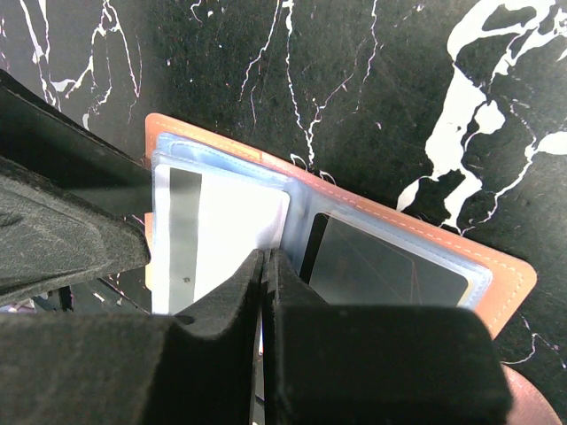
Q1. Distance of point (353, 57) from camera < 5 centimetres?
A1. No.

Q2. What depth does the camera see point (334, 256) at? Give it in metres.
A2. 0.130 metres.

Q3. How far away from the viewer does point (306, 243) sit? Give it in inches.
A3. 5.3 inches.

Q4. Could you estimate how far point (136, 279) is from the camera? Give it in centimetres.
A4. 22.3 centimetres.

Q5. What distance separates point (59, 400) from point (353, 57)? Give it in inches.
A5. 4.3 inches.

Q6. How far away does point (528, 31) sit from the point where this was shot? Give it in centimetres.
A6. 8.6 centimetres.

